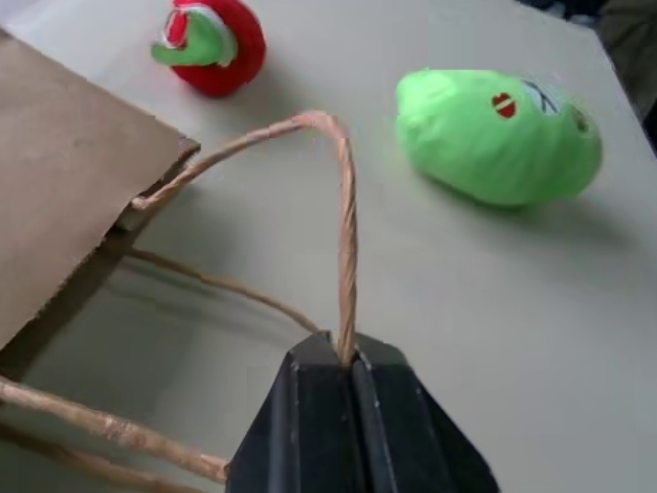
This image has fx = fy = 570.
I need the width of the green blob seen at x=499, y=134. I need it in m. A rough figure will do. About 0.06m
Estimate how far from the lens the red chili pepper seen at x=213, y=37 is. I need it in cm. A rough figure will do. About 24cm
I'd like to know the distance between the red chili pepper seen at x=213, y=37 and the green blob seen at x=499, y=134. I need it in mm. About 128mm
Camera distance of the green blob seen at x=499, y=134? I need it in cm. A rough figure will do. About 24cm
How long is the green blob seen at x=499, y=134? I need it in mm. About 91mm
